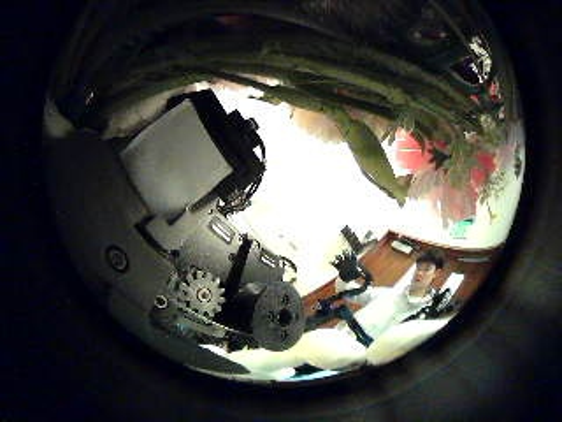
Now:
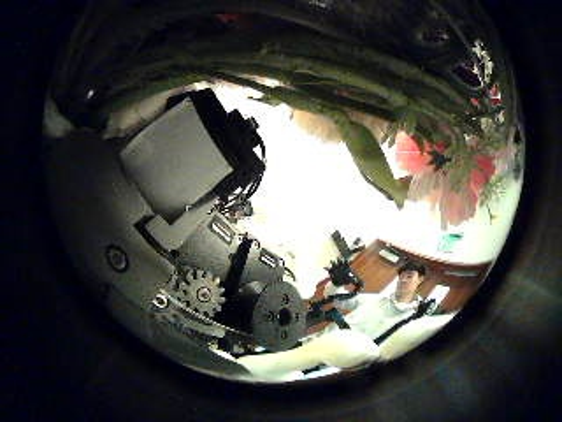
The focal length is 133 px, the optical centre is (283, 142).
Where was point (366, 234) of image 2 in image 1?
[376, 228]
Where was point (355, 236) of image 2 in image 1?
[366, 229]
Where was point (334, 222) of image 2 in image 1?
[342, 217]
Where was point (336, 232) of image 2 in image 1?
[346, 228]
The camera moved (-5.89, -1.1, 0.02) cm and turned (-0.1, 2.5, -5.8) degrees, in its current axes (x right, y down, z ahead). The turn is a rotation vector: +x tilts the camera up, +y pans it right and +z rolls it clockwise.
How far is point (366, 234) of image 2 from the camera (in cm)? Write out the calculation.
In image 1: (376, 228)
Lens distortion: too large to triangulate
Depth by eye ≈ 126.9 cm
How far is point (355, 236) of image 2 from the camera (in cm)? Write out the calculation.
In image 1: (366, 229)
Lens distortion: too large to triangulate
Depth by eye ≈ 124.9 cm
